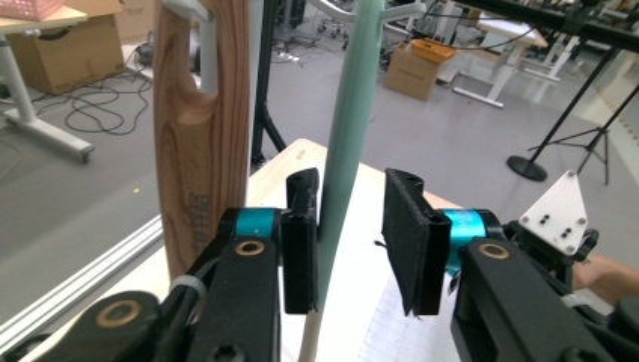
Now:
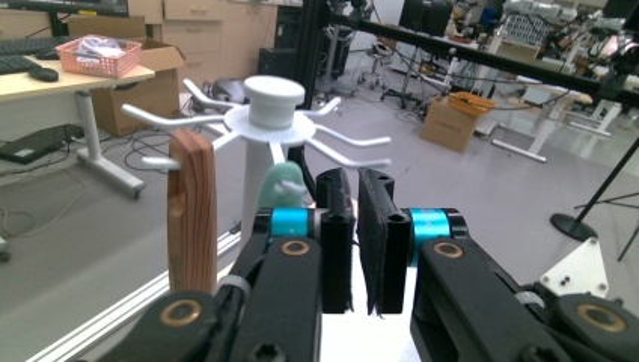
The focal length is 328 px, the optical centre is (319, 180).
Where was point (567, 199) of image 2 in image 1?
[521, 142]
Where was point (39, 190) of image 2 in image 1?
out of view
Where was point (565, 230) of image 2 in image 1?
[520, 170]
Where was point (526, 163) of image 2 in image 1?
[485, 109]
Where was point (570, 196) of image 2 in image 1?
[524, 139]
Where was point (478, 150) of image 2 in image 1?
[440, 97]
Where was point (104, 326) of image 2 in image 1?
[66, 297]
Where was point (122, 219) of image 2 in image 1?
[72, 185]
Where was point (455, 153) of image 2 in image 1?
[418, 101]
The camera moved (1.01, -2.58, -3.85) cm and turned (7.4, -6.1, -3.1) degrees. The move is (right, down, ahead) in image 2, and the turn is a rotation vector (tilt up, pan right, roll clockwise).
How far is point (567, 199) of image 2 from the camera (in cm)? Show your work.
Same point in image 1: (521, 142)
Lens distortion: small
Without the rotation = (521, 142) rotated by (-7.4, 6.1, 3.1) degrees = (572, 196)
Parallax in x = 572 - 567 = 5 px, too small to triangulate
Depth by eye ≈ 249.7 cm
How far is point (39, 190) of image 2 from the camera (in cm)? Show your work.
Same point in image 1: out of view, so can't triangulate
Depth by eye ≈ 158.5 cm
